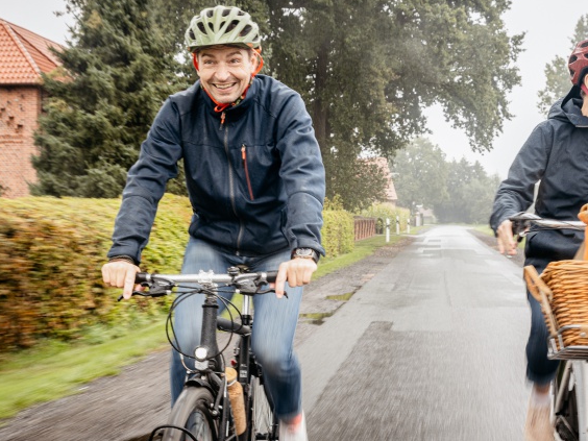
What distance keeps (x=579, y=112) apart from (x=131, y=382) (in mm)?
4012

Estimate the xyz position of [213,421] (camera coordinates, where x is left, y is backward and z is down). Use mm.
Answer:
(297, -2117, 746)

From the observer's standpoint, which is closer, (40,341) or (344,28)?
(40,341)

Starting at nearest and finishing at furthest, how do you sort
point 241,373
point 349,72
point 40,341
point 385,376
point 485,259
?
point 241,373 < point 385,376 < point 40,341 < point 485,259 < point 349,72

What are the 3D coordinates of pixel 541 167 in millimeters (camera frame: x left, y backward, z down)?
(-1213, -2701, -261)

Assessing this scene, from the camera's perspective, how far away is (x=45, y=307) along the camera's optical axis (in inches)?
233

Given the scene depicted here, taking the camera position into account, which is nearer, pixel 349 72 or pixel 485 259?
pixel 485 259

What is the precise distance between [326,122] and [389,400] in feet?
69.1

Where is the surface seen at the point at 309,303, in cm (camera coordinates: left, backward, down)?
(-25, -901, 133)

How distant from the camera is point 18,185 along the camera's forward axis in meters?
24.6

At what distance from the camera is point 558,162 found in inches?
106

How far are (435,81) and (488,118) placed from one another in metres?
3.10

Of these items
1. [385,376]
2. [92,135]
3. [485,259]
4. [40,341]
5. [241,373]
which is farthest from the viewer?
[485,259]

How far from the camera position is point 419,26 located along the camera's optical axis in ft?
72.3

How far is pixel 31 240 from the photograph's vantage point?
18.2ft

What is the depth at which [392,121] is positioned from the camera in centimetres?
2595

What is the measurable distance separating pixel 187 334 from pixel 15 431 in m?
2.16

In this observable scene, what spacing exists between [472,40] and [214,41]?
2213 cm

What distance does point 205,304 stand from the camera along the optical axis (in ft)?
7.11

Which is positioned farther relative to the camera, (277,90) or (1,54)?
(1,54)

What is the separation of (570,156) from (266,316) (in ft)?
5.34

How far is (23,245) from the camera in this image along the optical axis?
214 inches

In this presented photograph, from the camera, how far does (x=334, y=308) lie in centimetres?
863
